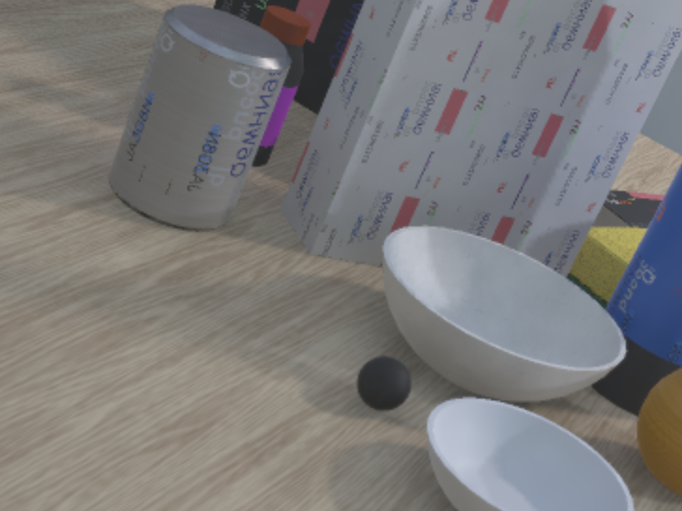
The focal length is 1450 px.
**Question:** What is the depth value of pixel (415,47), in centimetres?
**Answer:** around 81.7 cm

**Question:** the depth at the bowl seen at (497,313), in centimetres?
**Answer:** around 85.7 cm

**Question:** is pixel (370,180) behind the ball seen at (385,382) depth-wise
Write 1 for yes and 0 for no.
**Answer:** 1

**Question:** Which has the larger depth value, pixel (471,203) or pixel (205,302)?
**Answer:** pixel (471,203)

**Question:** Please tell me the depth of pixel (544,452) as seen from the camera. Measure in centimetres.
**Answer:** around 71.5 cm

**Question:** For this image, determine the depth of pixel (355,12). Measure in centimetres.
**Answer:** around 107.0 cm

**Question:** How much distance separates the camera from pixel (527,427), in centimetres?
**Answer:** around 71.7 cm

